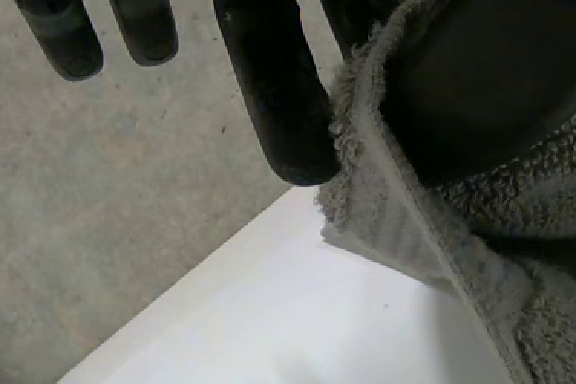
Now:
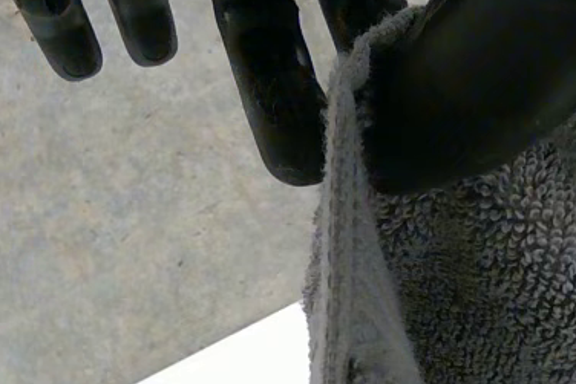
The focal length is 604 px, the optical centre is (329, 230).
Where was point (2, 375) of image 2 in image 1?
[85, 271]
